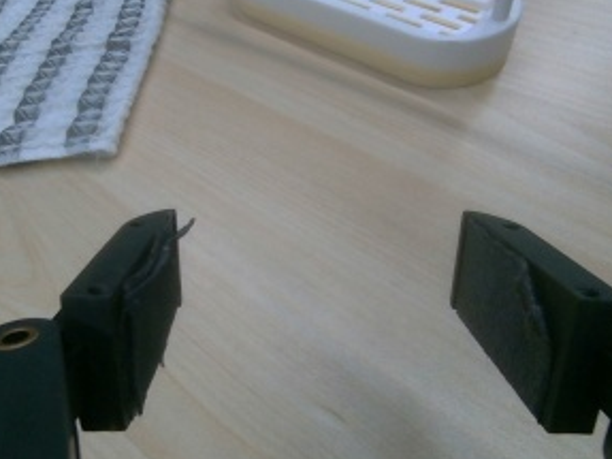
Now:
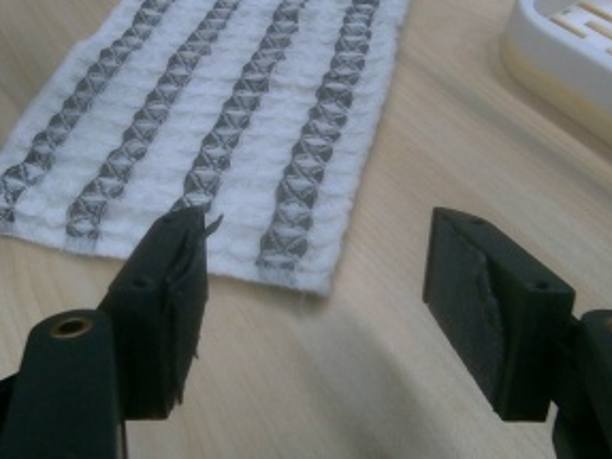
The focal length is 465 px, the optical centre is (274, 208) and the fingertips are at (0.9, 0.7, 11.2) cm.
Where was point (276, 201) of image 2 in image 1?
[78, 111]
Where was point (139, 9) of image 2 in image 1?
out of view
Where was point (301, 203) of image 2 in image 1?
[95, 108]
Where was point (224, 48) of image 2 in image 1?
[39, 34]
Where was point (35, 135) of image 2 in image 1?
out of view
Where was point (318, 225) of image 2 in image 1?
[106, 116]
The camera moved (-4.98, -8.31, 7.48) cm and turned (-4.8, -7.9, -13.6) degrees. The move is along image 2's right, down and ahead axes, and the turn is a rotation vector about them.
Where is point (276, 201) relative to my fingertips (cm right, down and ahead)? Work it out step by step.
Match in image 1: (78, 111)
Lens distortion: small
Corrected for the turn = (78, 111) rotated by (4.8, 7.9, 13.6) degrees = (177, 39)
Parallax in y = 39 − 201 = -162 px
Pixels from centre = 39 − 208 = -169 px
Depth = (focal length × move down − pixels from centre × move ahead) ÷ parallax = (465 × (-8.31) − (-169) × 7.48) ÷ (-162) = (-3864.15 − (-1264.12)) ÷ (-162) = -2600.03 ÷ (-162) = 16.0 cm
Right of the camera = (x − centre x) × depth ÷ focal length = (276 − 274) × 16.0 ÷ 465 = 0.1 cm
Down from the camera = (y − centre y) × depth ÷ focal length = (201 − 208) × 16.0 ÷ 465 = -0.2 cm
Offset = (right, down, depth) − fingertips = (0.1, -0.2, 16.0) − (0.9, 0.7, 11.2) = (-0.8, -0.9, 4.8) cm
Between the fingers? no
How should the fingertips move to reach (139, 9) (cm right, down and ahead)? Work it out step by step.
Match in image 1: out of view, so can't triangulate
Depth ≈ 23.1 cm
Right of the camera = (x − centre x) × depth ÷ focal length = (139 − 274) × 23.1 ÷ 465 = -6.7 cm
Down from the camera = (y − centre y) × depth ÷ focal length = (9 − 208) × 23.1 ÷ 465 = -9.9 cm
Offset = (right, down, depth) − fingertips = (-6.7, -9.9, 23.1) − (0.9, 0.7, 11.2) = (-7.6, -10.6, 11.9) cm
Between the fingers? no
